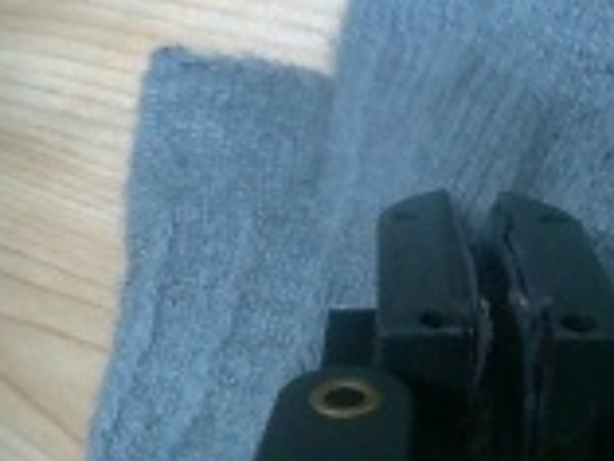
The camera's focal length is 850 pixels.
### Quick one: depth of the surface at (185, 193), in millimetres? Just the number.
119

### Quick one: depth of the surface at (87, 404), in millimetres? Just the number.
167

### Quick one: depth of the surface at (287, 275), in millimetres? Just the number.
109

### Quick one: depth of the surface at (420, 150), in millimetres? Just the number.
104

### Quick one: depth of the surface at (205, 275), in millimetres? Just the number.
114

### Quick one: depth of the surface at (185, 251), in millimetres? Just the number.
116

